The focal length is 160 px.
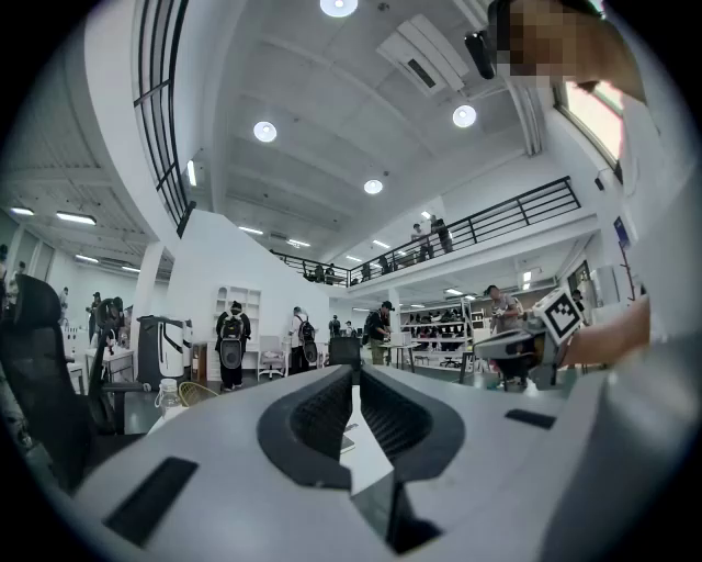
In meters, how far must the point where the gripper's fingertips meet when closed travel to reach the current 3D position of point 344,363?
2.53

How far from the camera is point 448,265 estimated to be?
12.327 feet

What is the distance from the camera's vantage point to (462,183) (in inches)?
148.88

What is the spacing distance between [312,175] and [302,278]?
3621 mm

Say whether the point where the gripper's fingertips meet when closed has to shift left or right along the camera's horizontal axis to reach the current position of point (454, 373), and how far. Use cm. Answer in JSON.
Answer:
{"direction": "right", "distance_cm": 256.4}

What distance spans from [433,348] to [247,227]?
31.279 feet

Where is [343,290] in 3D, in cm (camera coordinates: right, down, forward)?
(-38.1, 36.6, 659.6)

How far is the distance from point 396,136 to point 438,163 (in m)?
1.51

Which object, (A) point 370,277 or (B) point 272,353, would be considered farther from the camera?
(A) point 370,277

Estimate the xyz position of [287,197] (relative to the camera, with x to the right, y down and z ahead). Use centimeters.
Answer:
(-259.5, -335.0, 588.2)

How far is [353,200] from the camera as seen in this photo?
20.174 feet

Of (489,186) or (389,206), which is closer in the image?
(489,186)

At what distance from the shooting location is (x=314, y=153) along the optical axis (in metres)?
4.24

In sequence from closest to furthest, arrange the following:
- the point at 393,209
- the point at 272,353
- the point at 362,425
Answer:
the point at 362,425
the point at 272,353
the point at 393,209

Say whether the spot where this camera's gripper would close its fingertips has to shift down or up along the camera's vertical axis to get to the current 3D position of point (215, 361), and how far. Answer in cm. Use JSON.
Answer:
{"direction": "down", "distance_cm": 142.8}

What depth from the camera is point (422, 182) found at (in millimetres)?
4569

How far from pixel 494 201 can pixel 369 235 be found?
176.88 inches

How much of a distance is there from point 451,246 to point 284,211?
253.91 inches

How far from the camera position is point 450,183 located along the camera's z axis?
4020mm

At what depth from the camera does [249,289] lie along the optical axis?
3.36 meters

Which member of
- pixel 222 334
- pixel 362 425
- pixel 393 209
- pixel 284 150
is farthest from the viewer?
pixel 393 209

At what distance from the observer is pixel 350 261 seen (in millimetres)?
9989

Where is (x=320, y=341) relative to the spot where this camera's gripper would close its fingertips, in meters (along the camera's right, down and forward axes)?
(-0.900, 1.614, 4.216)

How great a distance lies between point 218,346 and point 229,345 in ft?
1.10

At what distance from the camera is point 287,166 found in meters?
4.61

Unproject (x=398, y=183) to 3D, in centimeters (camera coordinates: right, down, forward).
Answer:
(156.9, -337.9, 512.3)
